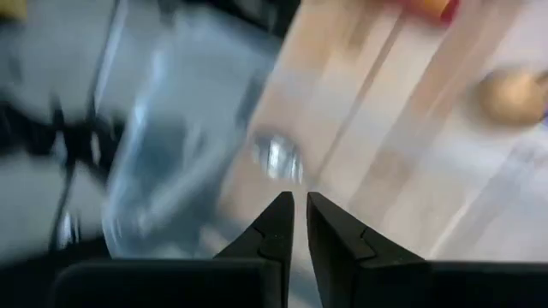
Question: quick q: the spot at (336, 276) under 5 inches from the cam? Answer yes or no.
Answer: Yes

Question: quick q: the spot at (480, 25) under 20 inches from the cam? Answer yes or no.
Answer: Yes

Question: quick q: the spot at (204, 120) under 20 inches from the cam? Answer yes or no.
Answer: Yes

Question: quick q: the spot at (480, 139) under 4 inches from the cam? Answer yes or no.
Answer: No

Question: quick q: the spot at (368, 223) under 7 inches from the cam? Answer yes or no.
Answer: No

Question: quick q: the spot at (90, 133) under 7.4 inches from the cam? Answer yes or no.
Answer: No

